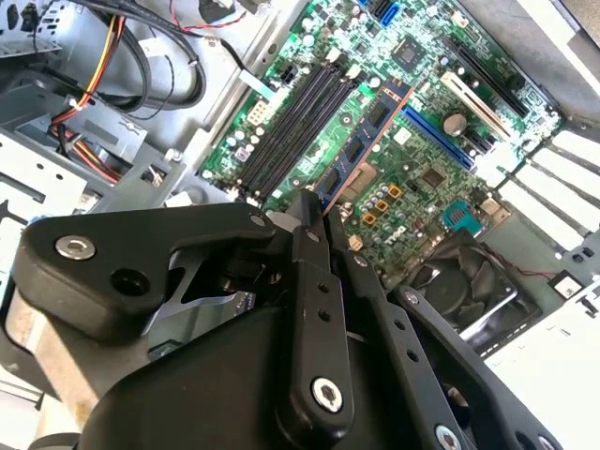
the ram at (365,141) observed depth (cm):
14.8
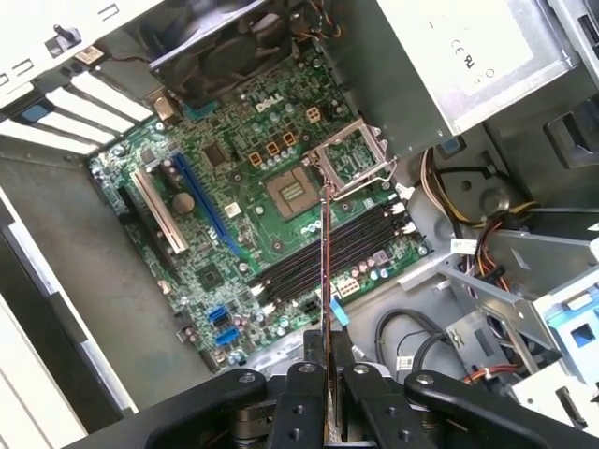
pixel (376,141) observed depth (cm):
32.6
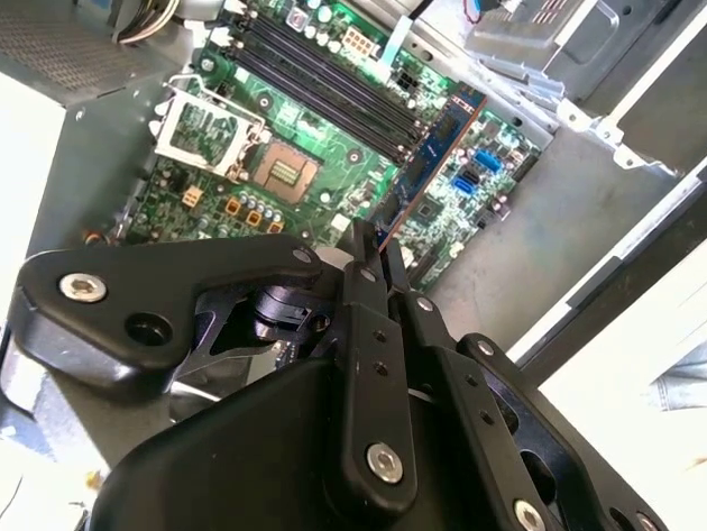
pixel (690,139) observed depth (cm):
22.1
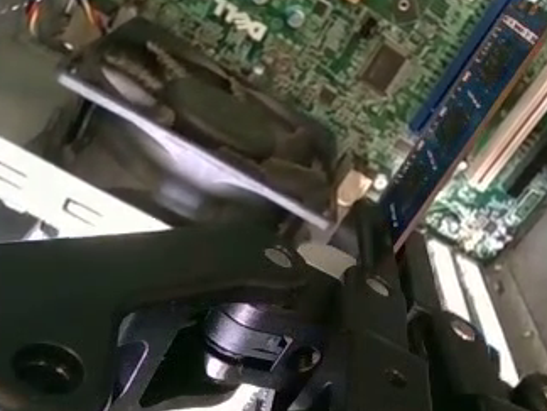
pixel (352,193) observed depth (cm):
32.9
